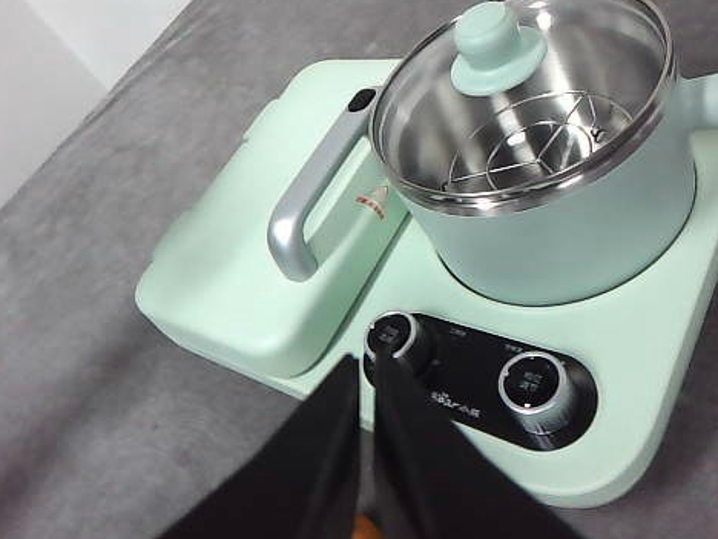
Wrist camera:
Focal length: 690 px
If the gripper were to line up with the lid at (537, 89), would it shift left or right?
Right, judging by the image.
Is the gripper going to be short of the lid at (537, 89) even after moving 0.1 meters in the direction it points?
Yes.
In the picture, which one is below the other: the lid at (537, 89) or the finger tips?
In the picture, the finger tips are below the lid at (537, 89).
